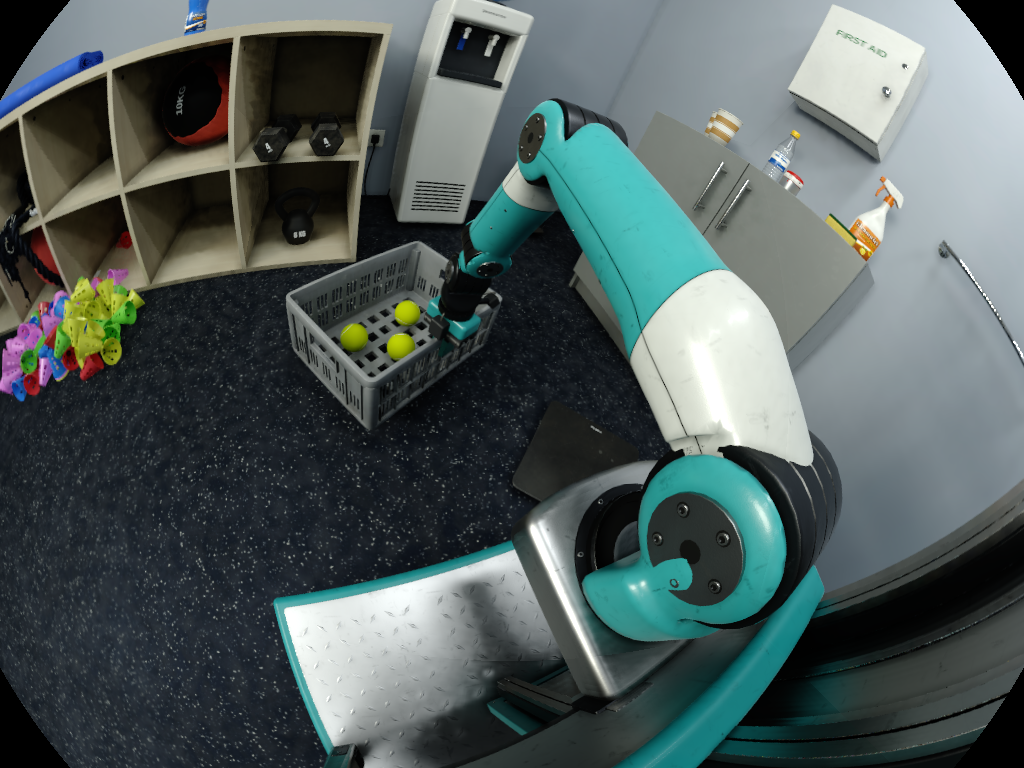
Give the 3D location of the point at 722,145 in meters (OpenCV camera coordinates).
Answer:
(0.596, -0.675, 0.712)

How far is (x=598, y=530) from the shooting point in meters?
0.250

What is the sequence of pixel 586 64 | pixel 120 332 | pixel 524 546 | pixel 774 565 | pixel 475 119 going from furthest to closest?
pixel 586 64 → pixel 475 119 → pixel 120 332 → pixel 524 546 → pixel 774 565

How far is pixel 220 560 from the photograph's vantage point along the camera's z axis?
46.6 cm

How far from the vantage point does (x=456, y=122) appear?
1049 millimetres

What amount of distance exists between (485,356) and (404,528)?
54.6 centimetres

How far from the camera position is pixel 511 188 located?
35.0cm

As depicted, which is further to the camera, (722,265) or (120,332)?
(120,332)

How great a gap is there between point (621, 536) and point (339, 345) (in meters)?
0.744

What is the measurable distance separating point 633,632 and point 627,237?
10.13 inches

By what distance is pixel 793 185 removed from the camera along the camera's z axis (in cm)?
62.2

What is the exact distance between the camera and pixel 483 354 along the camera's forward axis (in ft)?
3.381

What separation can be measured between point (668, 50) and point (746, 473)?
1.980 m

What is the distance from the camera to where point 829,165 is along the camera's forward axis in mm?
673

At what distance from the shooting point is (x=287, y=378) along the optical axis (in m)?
0.766

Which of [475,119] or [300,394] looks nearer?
[300,394]

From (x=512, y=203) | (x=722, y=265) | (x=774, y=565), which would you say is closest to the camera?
(x=774, y=565)

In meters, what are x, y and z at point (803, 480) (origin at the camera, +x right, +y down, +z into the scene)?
(0.139, 0.046, 0.124)

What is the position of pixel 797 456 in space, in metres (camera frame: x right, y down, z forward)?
(0.142, 0.036, 0.132)

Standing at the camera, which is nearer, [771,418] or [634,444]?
[771,418]

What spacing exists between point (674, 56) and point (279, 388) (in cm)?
207.0

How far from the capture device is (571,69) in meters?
1.216

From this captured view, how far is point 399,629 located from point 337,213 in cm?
147.8
